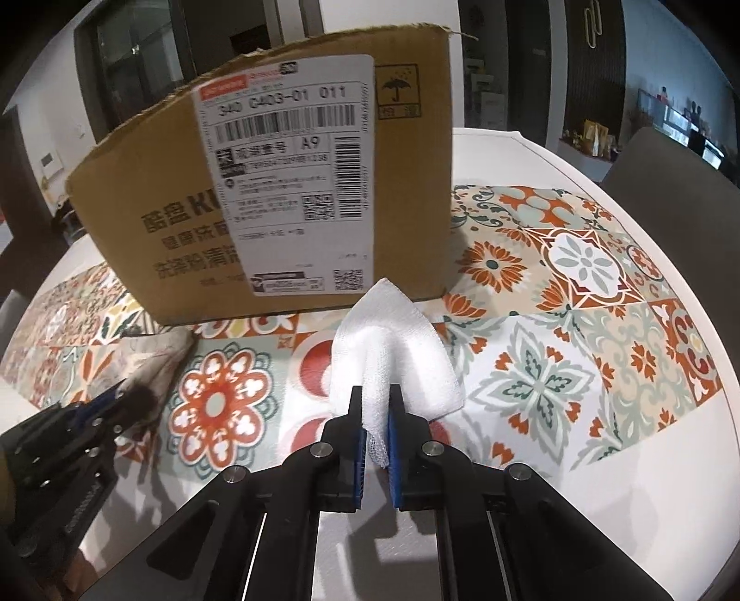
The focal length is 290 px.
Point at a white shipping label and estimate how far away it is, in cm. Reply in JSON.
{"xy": [286, 132], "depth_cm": 9.2}
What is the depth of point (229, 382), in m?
0.15
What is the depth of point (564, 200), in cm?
25.2
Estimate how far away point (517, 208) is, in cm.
24.2
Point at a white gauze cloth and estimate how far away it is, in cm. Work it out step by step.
Position in the image: (384, 345)
Edges: (335, 414), (435, 331)
Size in pixels = sqrt((435 - 335)^2 + (414 - 331)^2) = 130 px
Actual size: about 6.3 cm
Depth = focal length * actual size / size in pixels = 290 * 6.3 / 130 = 14.1 cm
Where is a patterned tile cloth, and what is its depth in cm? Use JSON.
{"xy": [576, 353], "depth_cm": 13.7}
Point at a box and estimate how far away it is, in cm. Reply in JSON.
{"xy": [142, 213], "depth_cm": 10.9}
